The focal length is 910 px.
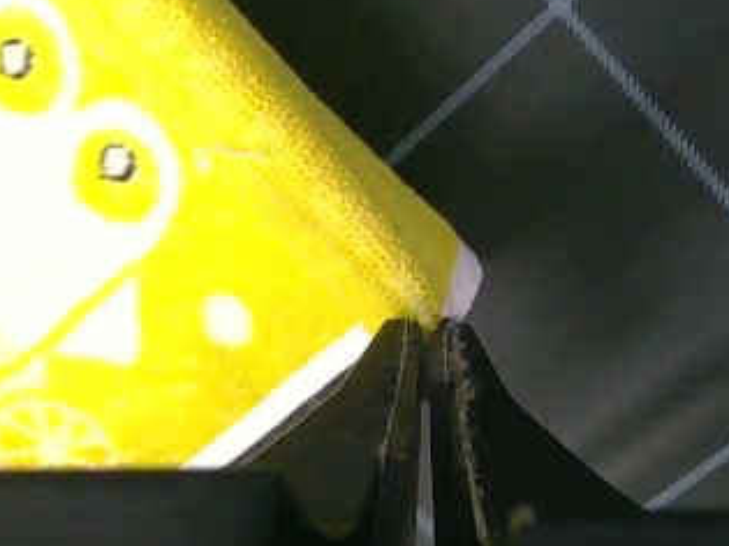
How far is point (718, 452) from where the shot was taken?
0.684 feet

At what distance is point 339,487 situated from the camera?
0.082 meters

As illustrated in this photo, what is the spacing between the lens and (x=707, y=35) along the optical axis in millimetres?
190

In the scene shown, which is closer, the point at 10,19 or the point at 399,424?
the point at 399,424

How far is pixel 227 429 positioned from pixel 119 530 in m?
0.205

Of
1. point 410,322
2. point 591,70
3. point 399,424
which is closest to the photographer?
point 399,424

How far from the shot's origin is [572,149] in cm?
20.2

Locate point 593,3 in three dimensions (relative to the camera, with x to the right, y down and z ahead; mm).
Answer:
(51, -59, 194)

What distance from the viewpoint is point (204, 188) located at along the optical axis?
22.0cm

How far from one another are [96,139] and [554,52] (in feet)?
0.364

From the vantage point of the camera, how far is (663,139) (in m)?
0.197

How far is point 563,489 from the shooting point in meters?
0.081

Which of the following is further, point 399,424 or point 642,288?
point 642,288

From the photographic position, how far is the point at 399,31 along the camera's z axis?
0.676 ft

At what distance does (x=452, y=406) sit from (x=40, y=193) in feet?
0.510

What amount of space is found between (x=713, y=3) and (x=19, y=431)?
20.3 centimetres

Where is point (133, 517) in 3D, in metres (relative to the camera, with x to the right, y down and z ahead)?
(-0.008, 0.009, 0.035)

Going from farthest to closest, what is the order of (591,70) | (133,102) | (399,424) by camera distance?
(133,102) > (591,70) > (399,424)

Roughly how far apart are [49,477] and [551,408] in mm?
190

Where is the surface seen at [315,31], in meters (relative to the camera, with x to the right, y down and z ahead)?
(-0.011, -0.056, 0.211)

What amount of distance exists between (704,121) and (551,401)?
7.4 cm

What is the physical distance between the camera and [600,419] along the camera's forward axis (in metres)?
0.214

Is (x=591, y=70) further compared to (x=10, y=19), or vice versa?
(x=10, y=19)
